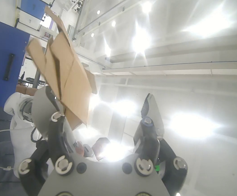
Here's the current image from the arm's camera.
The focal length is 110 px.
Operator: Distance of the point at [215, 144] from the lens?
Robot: Estimated at 3.61 m.
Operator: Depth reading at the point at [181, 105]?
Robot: The point at [181, 105] sits about 4.55 m away.
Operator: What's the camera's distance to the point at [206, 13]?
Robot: About 3.24 m.
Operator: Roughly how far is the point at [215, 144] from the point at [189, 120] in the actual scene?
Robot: ~1.03 m
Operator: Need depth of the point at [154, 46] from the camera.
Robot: It's roughly 4.48 m from the lens.
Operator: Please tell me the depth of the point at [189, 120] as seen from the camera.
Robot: Looks like 4.32 m.
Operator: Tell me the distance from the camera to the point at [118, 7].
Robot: 4.21 m from the camera.
